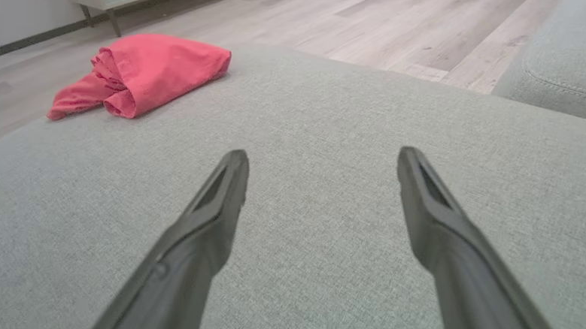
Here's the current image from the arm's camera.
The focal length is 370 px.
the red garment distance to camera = 41.7 cm
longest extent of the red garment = 19.8 cm
